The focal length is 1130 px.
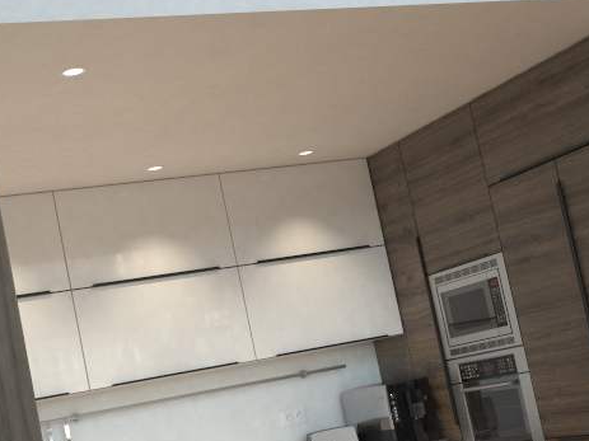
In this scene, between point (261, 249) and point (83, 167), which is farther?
point (261, 249)

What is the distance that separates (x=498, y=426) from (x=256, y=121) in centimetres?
300

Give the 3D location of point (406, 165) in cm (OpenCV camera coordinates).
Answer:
(55, -27, 573)

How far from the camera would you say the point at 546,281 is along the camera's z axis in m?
4.92

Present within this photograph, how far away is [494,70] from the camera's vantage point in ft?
15.7

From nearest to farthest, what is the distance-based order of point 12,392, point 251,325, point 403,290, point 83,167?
point 12,392
point 83,167
point 251,325
point 403,290

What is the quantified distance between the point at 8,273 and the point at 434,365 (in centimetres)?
524

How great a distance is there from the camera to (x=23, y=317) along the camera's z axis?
5.00 meters

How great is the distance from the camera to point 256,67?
4009 millimetres

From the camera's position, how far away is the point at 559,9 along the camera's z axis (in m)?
4.14

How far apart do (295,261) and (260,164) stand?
52 cm

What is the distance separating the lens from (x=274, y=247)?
566cm

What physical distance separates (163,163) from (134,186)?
0.32 meters

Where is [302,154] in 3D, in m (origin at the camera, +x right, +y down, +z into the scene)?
(0.03, -0.32, 5.60)

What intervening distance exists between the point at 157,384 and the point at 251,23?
2.52m

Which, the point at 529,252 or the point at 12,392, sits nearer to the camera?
the point at 12,392

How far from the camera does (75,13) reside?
317cm

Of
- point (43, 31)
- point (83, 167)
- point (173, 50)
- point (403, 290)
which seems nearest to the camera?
point (43, 31)

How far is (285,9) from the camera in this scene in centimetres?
349

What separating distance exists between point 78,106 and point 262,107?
2.83ft

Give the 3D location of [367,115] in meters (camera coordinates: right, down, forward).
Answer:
(0.32, -0.46, 5.08)

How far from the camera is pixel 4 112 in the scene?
3.86 m

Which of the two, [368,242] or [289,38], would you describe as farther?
[368,242]
